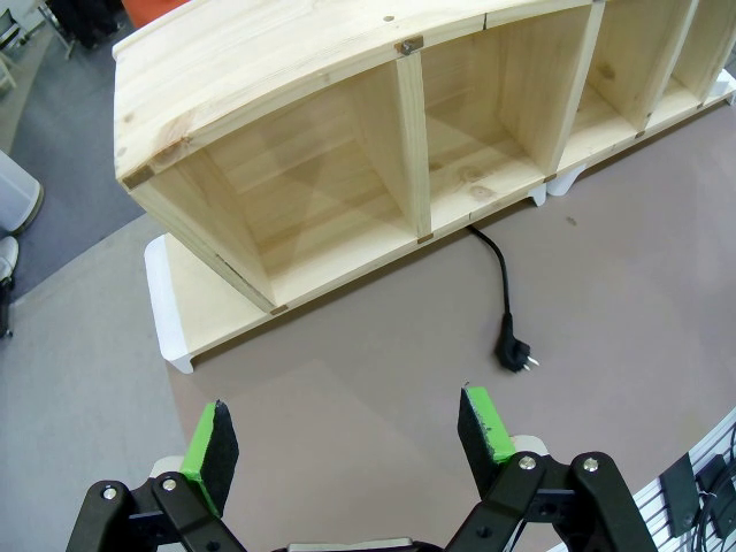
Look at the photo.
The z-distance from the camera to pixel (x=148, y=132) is 9.5 inches.
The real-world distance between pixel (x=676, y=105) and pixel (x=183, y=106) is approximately 27.6 inches.
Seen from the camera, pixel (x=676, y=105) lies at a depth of 19.8 inches.
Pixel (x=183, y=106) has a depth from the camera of 9.6 inches.
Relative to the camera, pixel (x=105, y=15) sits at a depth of 79.4 inches.
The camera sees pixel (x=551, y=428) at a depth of 17.3 inches.
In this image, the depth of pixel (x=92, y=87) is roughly 68.8 inches.
